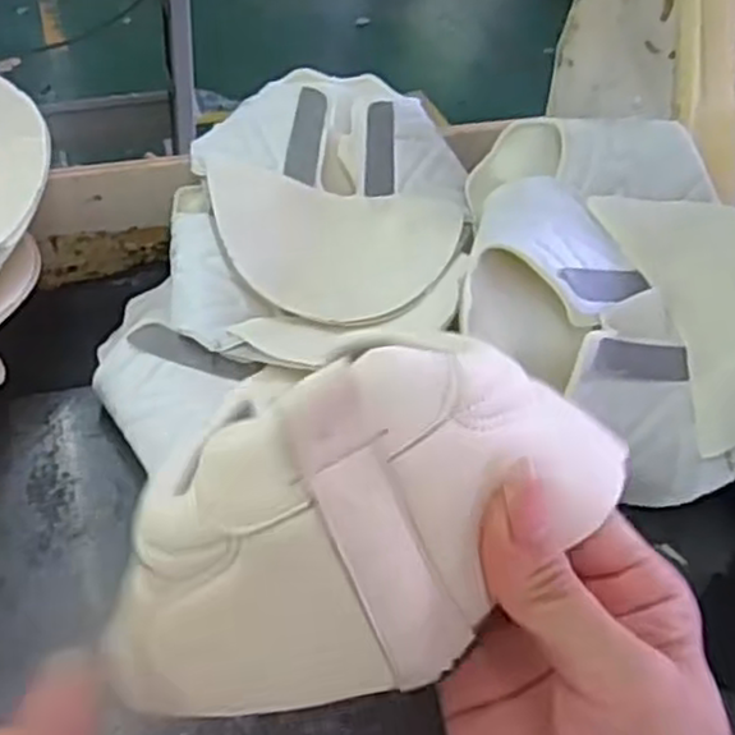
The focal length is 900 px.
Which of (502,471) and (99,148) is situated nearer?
(502,471)

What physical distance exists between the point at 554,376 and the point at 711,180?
16.8 cm

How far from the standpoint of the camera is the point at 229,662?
242mm

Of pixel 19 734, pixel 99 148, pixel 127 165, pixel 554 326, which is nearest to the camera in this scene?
pixel 19 734

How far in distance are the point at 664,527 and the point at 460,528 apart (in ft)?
0.945

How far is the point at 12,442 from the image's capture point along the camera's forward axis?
1.596 feet

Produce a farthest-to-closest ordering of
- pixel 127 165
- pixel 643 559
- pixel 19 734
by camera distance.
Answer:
pixel 127 165, pixel 643 559, pixel 19 734

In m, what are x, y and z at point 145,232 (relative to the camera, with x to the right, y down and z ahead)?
(-0.155, -0.095, 0.613)

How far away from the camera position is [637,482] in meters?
0.492

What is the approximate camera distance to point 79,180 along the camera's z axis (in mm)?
581

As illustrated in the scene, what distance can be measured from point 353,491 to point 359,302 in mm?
301

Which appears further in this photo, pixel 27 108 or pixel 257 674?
pixel 27 108

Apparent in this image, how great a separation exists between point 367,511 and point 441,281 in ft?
1.040

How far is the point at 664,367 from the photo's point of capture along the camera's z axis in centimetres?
50.2

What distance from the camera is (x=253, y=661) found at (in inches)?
9.51

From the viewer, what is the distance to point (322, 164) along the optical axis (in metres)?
0.560

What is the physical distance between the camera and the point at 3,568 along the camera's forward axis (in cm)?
43.7

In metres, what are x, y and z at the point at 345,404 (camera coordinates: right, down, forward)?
(-0.005, 0.008, 0.212)

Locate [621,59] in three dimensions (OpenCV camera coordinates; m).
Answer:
(0.173, -0.211, 0.609)

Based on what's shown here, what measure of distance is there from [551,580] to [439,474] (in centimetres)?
3.9

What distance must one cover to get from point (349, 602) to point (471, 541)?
35mm

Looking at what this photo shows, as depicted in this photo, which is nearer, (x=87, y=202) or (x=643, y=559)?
(x=643, y=559)

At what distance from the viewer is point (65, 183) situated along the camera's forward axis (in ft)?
1.901
